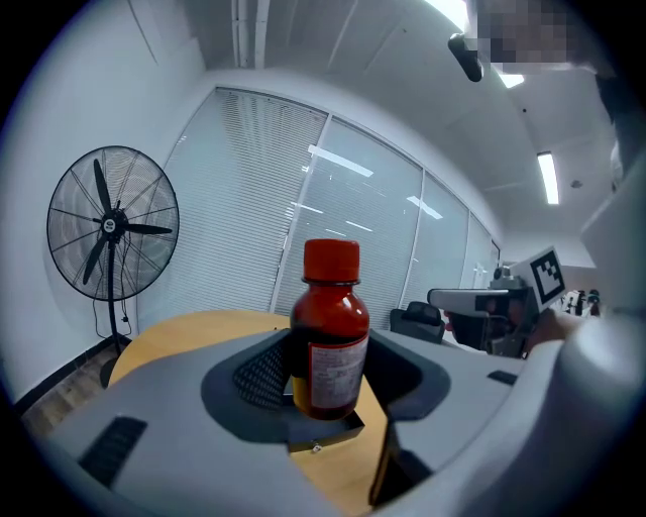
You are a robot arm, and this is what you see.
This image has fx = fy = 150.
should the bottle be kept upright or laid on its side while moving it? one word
Upright

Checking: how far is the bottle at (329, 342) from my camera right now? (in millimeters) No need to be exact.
66 millimeters

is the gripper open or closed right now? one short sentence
It's closed around the bottle.

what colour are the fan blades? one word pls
Black

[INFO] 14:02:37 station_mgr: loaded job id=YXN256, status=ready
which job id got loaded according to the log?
Job id YXN256

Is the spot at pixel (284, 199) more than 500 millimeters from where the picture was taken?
yes

